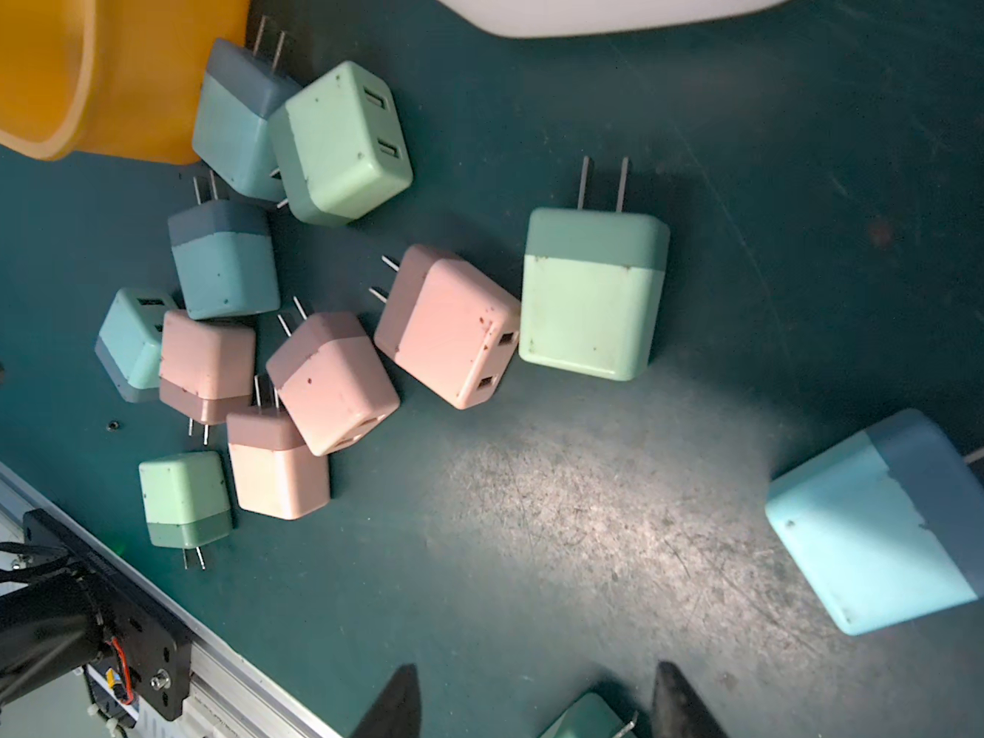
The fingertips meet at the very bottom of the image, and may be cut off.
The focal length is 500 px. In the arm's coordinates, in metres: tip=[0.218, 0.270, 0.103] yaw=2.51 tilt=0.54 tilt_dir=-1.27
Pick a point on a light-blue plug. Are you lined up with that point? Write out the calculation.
Light-blue plug: at (891, 522)
Spot straight below the gripper: (655, 537)
Error right in the picture ≈ 0.063 m
Error up in the picture ≈ 0.024 m
Picture right, in the arm's axes = (cos(yaw), sin(yaw)) = (cos(2.51), sin(2.51)) = (-0.807, 0.590)
Picture up, in the arm's axes = (-sin(yaw), cos(yaw)) = (-0.590, -0.807)
Move = error right × picture right + error up × picture up = 0.063 × (-0.807, 0.590) + 0.024 × (-0.590, -0.807) = (-0.065, 0.018) m
Target = tip + move = (0.218, 0.270) + (-0.065, 0.018) = (0.153, 0.288) m
Distance to move = √((-0.065)² + 0.018²) = 0.067 m
Lined up (within 0.02 m)? 0.067 ≥ 0.02, so no
